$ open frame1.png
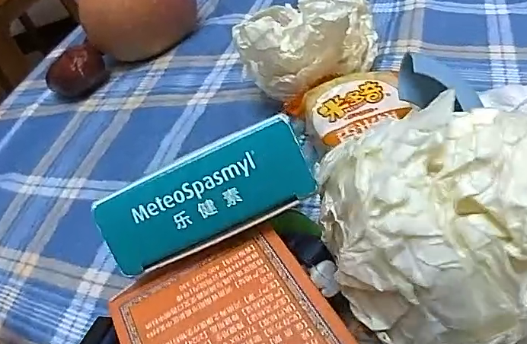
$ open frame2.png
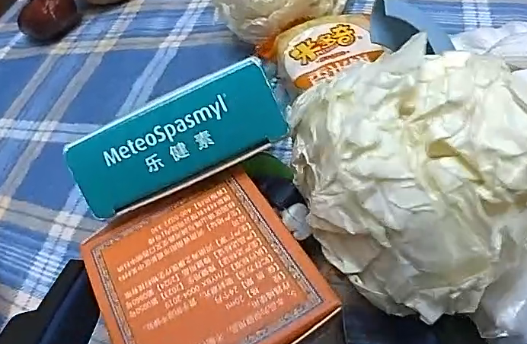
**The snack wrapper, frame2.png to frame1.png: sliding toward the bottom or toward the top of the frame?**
toward the bottom

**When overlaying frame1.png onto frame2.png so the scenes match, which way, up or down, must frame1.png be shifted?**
up

